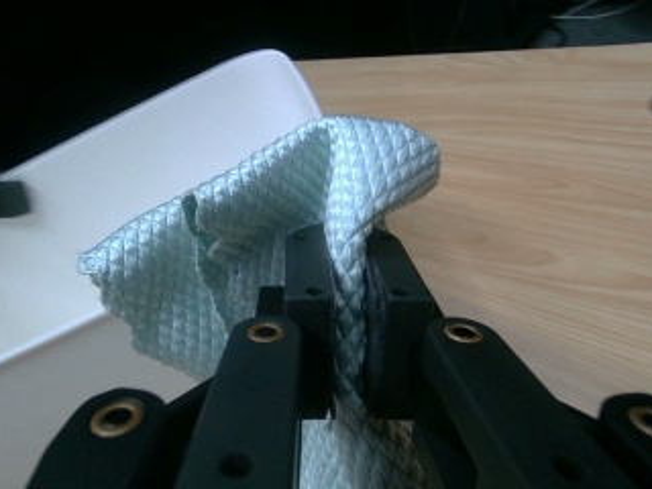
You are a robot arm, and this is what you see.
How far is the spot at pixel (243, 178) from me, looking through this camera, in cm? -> It's roughly 9.9 centimetres from the lens.
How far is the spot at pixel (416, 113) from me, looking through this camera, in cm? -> It's roughly 43.7 centimetres from the lens.
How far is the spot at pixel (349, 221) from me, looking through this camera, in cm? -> It's roughly 9.6 centimetres from the lens.
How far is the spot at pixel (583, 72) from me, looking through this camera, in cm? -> It's roughly 38.8 centimetres from the lens.
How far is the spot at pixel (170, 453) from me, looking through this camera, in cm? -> It's roughly 5.8 centimetres from the lens.
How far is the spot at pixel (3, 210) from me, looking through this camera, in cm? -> It's roughly 26.3 centimetres from the lens.
